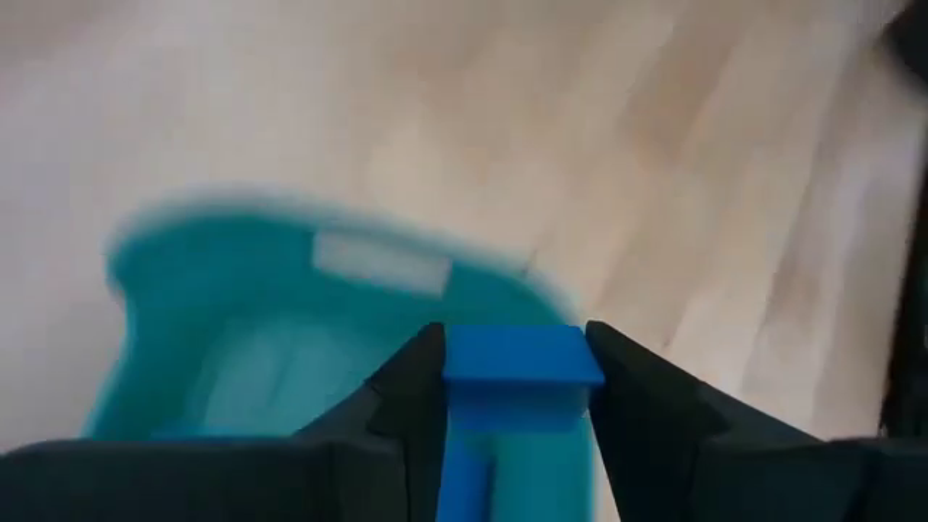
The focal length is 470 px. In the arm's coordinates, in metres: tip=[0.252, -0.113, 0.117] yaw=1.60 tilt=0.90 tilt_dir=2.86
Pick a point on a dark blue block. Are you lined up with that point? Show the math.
Dark blue block: at (524, 360)
Spot straight below the gripper: (511, 347)
Error right in the image: about -0.005 m (measured parallel to the ground, though from here the point appears right of the landing spot)
Error up in the image: about -0.009 m
Image right, in the arm's axes = (cos(yaw), sin(yaw)) = (cos(1.60), sin(1.60)) = (-0.029, 1.000)
Image up, in the arm's axes = (-sin(yaw), cos(yaw)) = (-1.000, -0.029)
Move = error right * image right + error up * image up = -0.005 * (-0.029, 1.000) + (-0.009) * (-1.000, -0.029) = (0.009, -0.005) m
New position = tip + move = (0.252, -0.113) + (0.009, -0.005) = (0.261, -0.118) m
Length of the move = sqrt(0.009^2 + (-0.005)^2) = 0.010 m
Lined up (within 0.02 m)? 0.010 < 0.02, so yes
